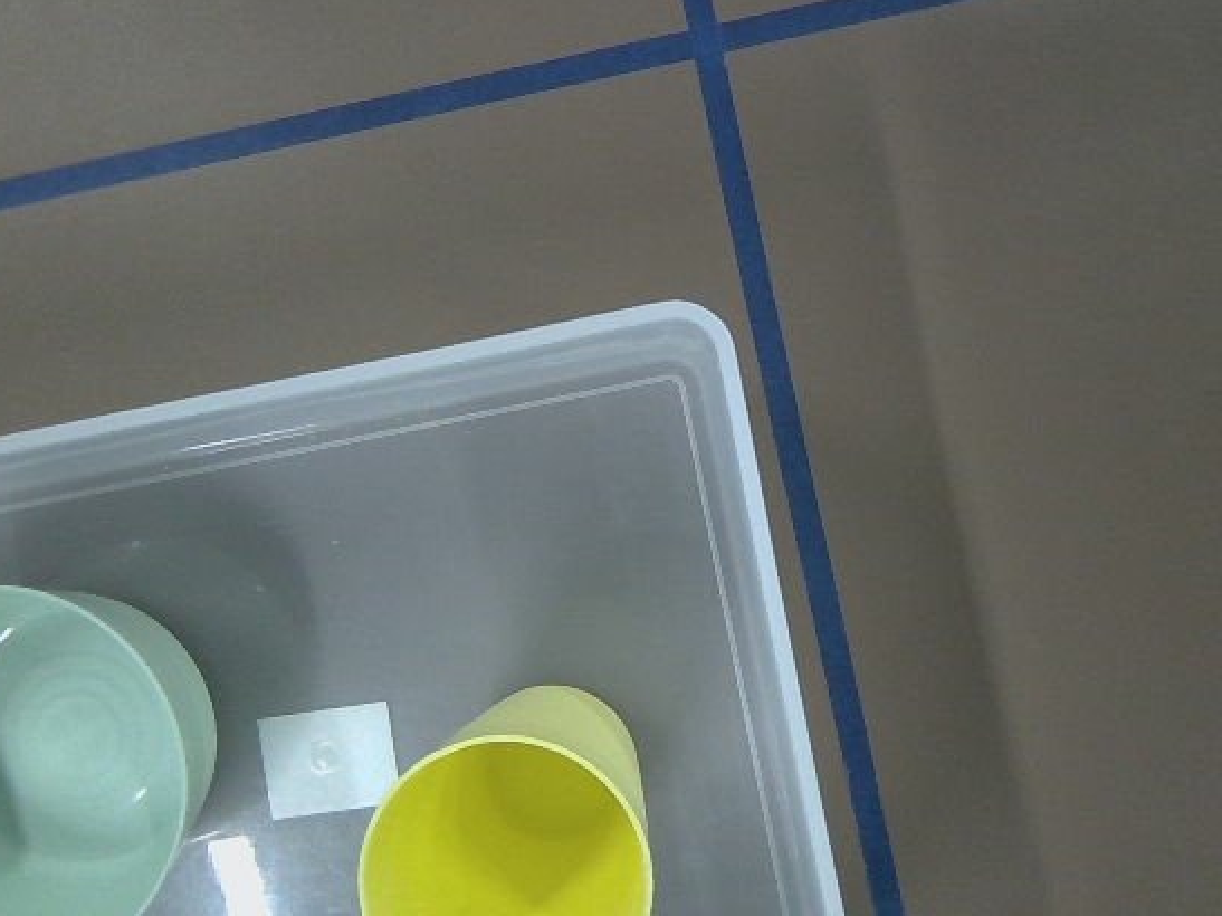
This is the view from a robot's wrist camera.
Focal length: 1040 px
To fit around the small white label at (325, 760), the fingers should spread 4.4 centimeters.
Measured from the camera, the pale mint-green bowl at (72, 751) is 35.2 centimeters away.
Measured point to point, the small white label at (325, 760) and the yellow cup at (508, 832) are 6.8 centimeters apart.
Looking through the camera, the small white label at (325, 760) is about 35.1 centimeters away.
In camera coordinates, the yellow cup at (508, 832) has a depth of 33.8 centimeters.
